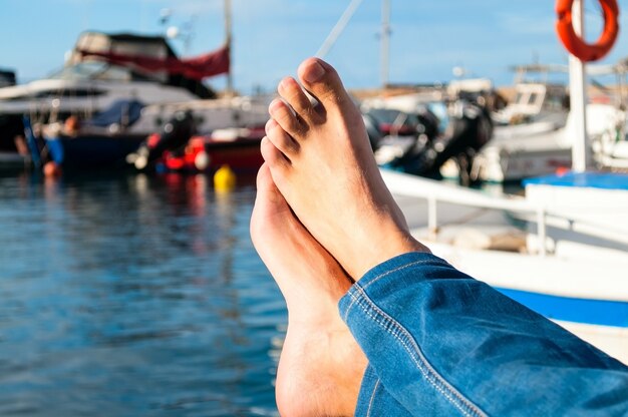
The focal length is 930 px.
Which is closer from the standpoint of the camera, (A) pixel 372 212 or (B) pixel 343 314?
(B) pixel 343 314

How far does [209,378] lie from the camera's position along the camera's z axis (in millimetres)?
4543

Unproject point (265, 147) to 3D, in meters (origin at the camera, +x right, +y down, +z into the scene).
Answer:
(-0.13, -0.16, 2.44)

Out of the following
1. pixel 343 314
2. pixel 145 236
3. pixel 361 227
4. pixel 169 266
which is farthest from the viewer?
pixel 145 236

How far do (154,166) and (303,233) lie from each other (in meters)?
20.8

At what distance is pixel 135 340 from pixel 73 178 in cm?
1611

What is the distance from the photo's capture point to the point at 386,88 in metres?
31.0

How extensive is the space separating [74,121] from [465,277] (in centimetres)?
2242

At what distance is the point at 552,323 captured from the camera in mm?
1479

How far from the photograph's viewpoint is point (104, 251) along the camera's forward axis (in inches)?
370

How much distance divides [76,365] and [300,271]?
116 inches

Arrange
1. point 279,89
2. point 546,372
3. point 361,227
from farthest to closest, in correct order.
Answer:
point 279,89 → point 361,227 → point 546,372

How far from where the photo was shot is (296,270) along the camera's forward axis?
89.1 inches

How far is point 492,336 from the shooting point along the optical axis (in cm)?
139

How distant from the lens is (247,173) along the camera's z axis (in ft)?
68.6

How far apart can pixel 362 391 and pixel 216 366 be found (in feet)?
10.3

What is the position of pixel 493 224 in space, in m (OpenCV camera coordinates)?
(1.20, 0.10, 6.23)

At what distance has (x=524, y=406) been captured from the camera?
1.28 m

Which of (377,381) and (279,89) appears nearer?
(377,381)

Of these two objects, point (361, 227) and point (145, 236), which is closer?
point (361, 227)

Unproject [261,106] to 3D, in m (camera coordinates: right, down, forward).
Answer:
(-1.45, -2.80, 25.55)

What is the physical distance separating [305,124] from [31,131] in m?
23.6

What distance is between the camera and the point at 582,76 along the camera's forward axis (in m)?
6.49
